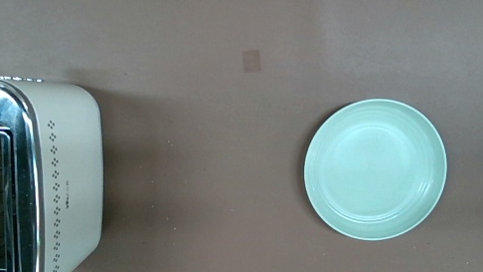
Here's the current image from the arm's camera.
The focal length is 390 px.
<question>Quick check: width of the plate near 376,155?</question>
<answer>19.9 cm</answer>
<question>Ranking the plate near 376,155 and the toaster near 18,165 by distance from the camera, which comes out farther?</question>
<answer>The plate</answer>
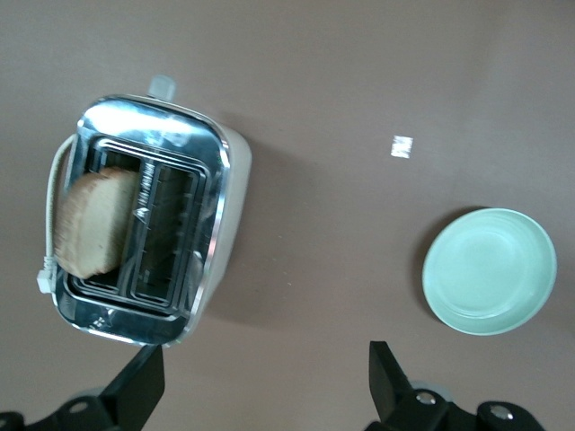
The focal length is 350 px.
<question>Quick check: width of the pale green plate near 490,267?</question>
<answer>19.9 cm</answer>
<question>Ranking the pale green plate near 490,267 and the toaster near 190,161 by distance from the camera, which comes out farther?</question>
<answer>The pale green plate</answer>
